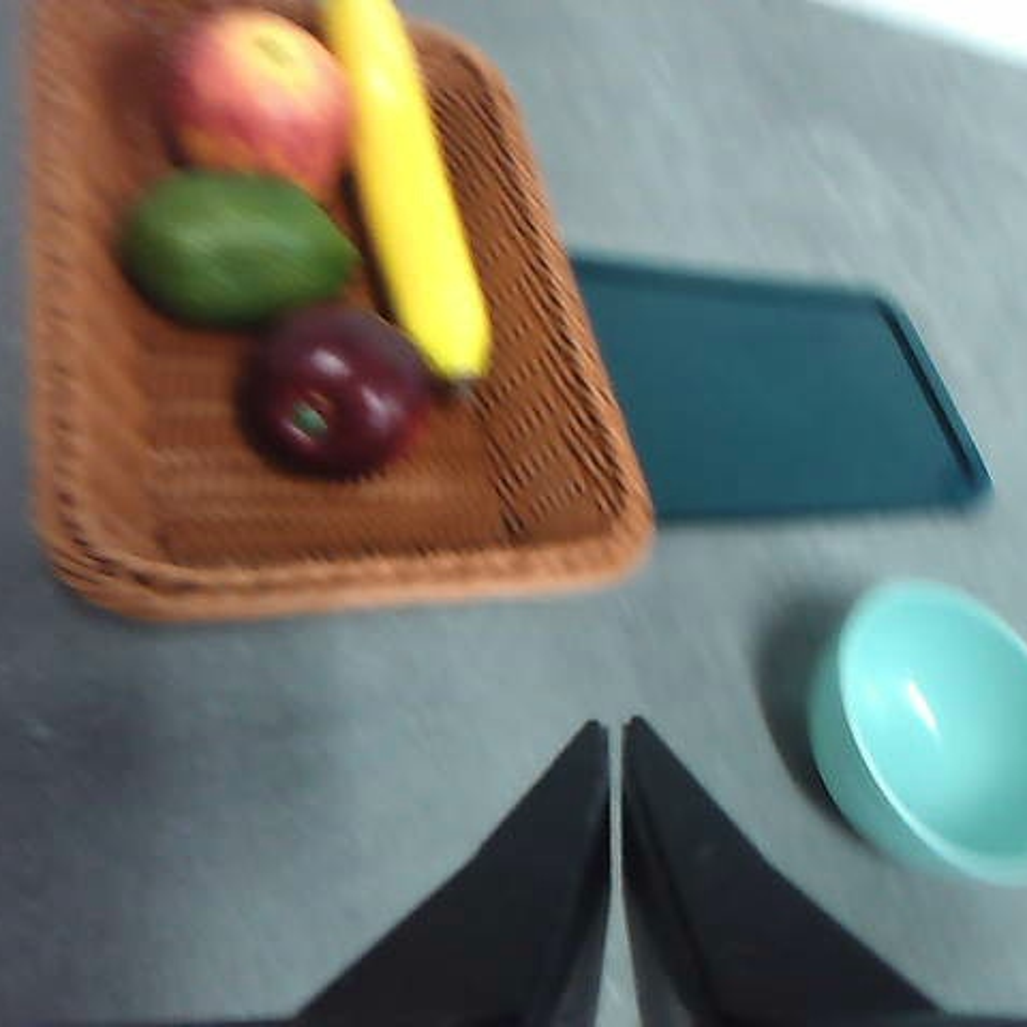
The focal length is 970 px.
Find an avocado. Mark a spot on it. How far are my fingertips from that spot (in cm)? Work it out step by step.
Where the fingertips would meet: at (624, 748), depth ~ 12.3 cm
Avocado: at (240, 244), depth ~ 34.4 cm
Forward = object depth - fingertip depth = 34.4 - 12.3 = 22.1 cm
Right of the fingertips ~ -13.4 cm
Down from the fingertips ~ -12.5 cm
Straight-line distance = sqrt(forward**2 + right**2 + down**2) = sqrt(22.1**2 + (-13.4)**2 + (-12.5)**2) = 28.7 cm
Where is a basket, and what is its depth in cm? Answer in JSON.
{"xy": [133, 516], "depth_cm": 31.1}
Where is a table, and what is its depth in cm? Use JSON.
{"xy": [240, 730], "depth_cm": 31.7}
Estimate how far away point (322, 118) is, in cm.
38.3
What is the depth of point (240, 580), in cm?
27.8
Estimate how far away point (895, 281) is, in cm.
64.6
